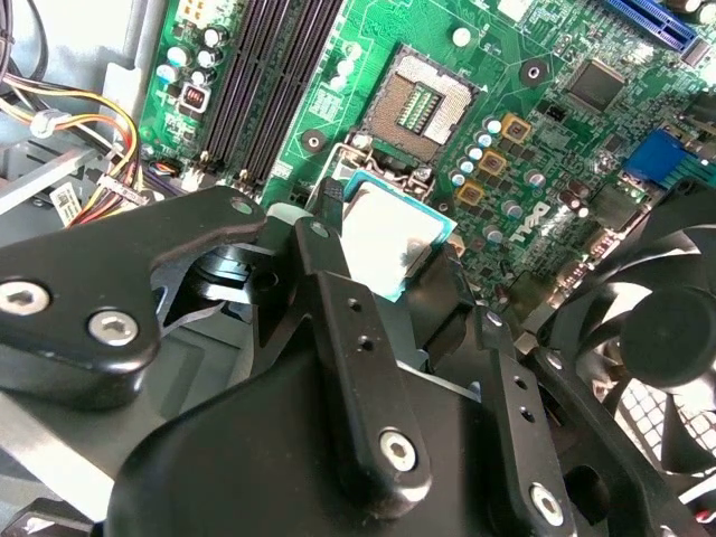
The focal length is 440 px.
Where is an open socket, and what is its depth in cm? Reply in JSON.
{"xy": [423, 105], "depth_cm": 20.6}
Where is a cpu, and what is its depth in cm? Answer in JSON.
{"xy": [393, 236], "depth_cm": 14.6}
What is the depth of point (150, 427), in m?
0.065
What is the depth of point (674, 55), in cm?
19.2
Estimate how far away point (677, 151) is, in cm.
19.2
